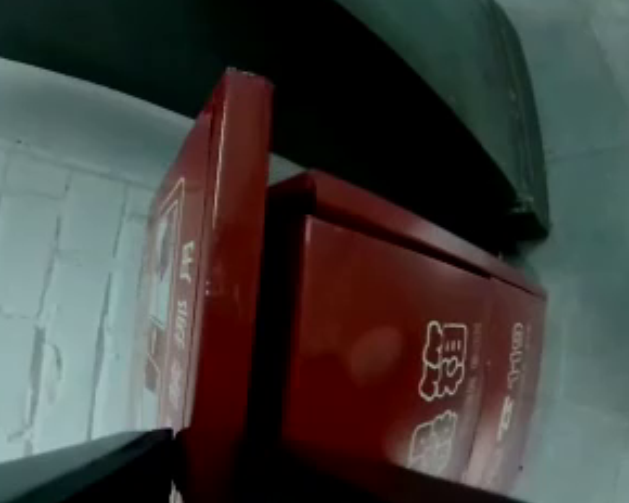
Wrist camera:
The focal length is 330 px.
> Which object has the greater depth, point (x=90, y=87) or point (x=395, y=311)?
My answer is point (x=90, y=87).
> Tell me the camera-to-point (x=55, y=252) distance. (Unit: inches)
9.6 inches from the camera.
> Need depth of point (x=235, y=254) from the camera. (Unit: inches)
Depth: 3.6 inches.
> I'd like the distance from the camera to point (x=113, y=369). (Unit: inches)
Looks like 10.8 inches.
